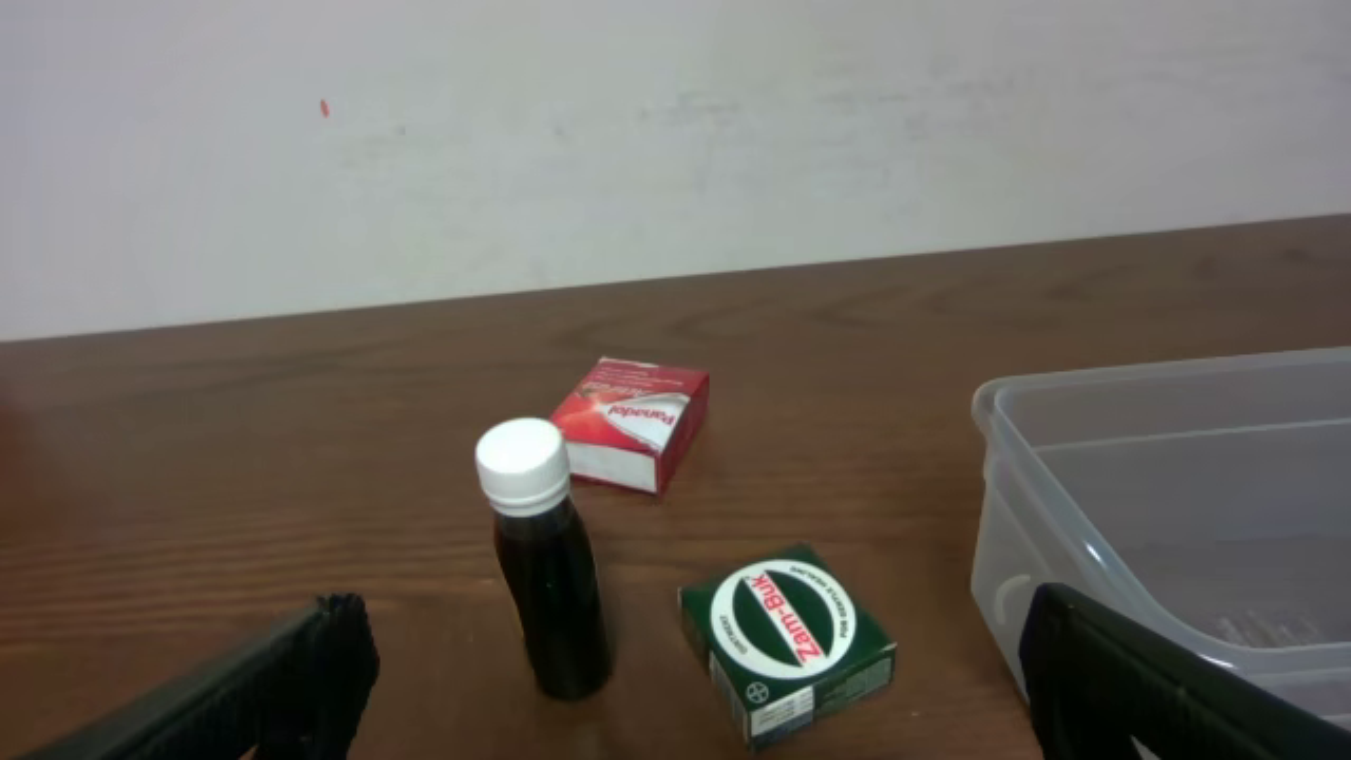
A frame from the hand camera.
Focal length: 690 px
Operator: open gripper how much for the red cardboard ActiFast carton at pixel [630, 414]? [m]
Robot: 0.076 m
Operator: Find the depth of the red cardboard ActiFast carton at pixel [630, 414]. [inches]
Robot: 14.8 in
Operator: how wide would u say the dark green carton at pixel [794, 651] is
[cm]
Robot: 6.1 cm
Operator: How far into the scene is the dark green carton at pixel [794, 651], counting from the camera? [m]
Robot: 0.250 m
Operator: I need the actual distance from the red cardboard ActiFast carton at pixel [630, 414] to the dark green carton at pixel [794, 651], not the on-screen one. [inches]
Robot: 6.5 in
